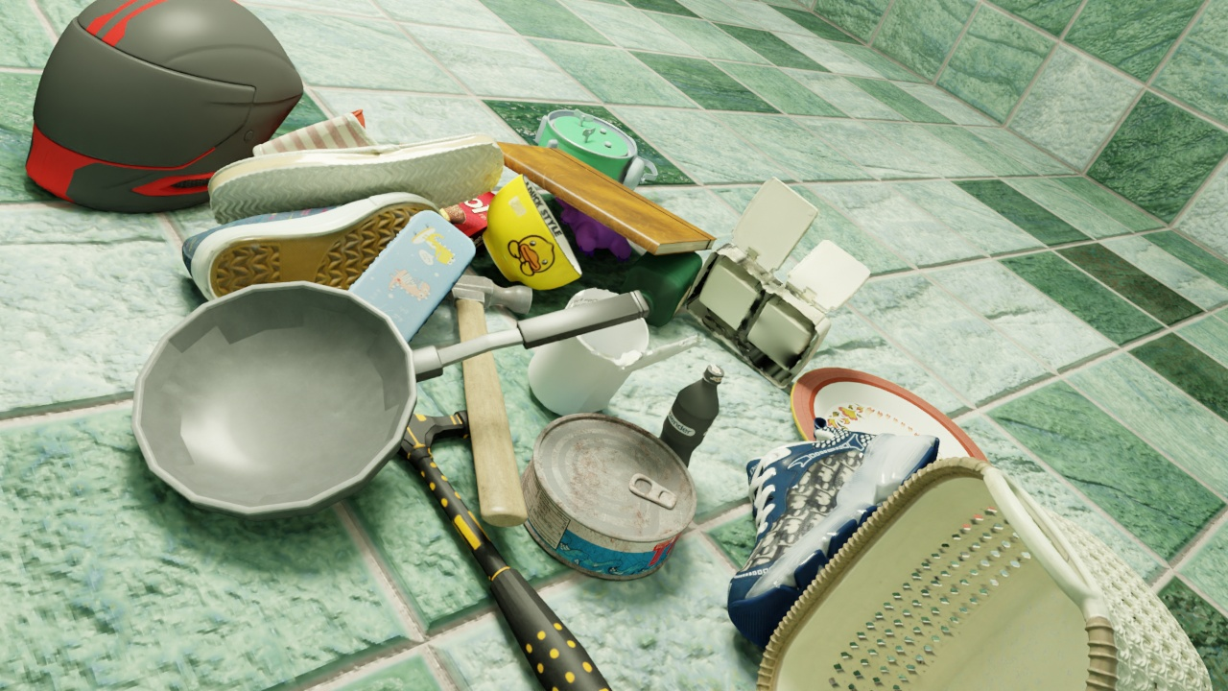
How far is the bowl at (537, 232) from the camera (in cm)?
88.4
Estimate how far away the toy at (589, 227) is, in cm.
101.2
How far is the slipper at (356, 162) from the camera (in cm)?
80.4
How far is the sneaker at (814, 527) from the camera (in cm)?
70.7
